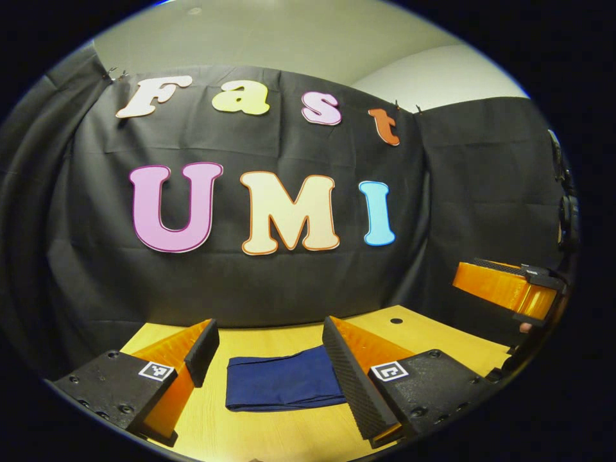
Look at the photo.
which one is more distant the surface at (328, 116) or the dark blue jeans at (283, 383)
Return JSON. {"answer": "surface at (328, 116)"}
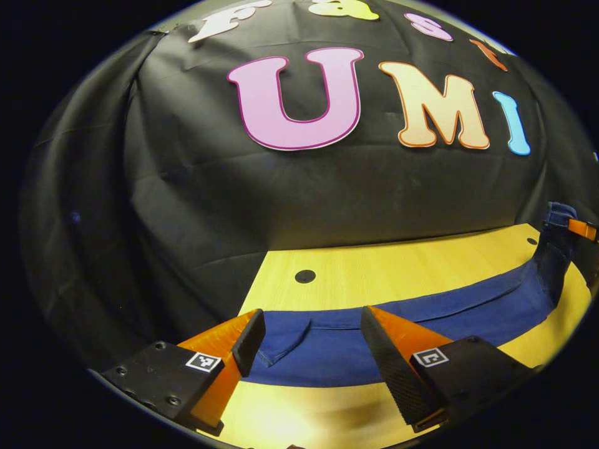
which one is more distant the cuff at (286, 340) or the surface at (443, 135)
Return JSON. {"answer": "surface at (443, 135)"}
